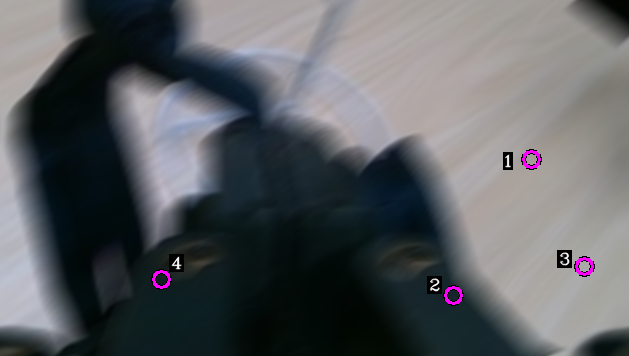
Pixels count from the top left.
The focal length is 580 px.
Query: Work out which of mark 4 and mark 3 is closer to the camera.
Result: mark 4
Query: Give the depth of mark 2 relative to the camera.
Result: roughly 72 millimeters
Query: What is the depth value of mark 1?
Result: roughly 426 millimeters
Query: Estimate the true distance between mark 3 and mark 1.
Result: roughly 80 millimeters
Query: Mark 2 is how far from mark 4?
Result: roughly 35 millimeters
